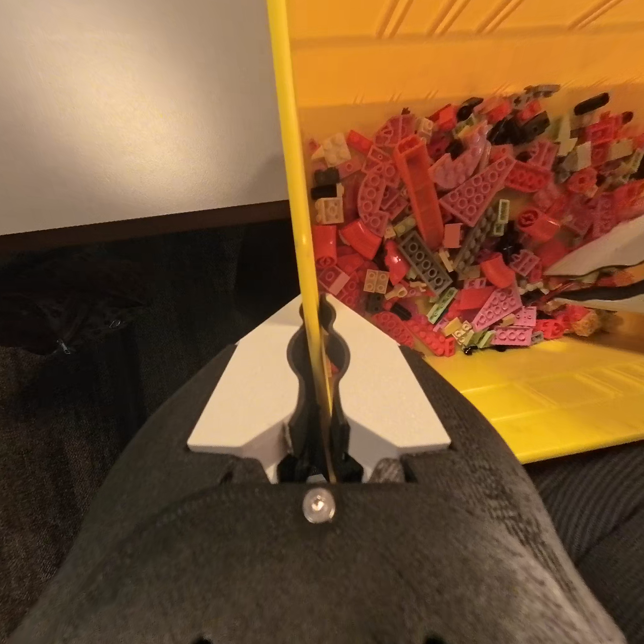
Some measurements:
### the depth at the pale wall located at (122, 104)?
I'd estimate 171 mm.

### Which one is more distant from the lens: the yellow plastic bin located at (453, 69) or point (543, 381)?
Point (543, 381).

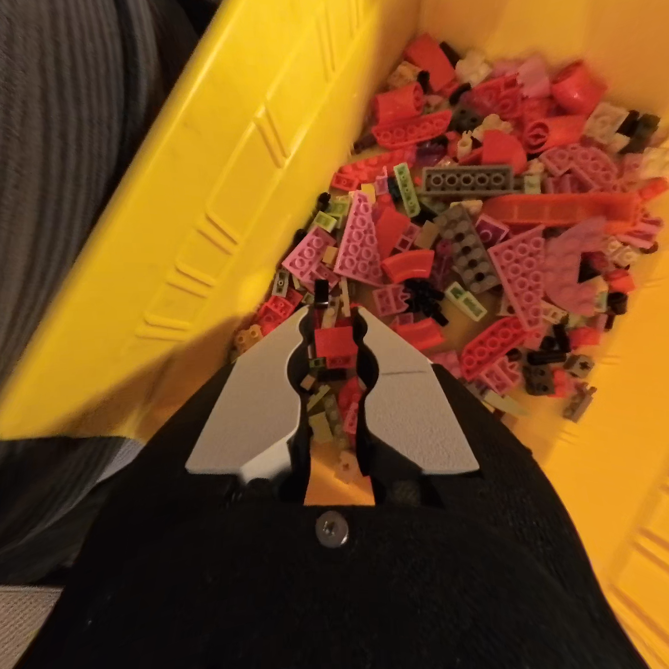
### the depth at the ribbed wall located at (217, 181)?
I'd estimate 102 mm.

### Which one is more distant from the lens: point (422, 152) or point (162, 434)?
Point (422, 152).

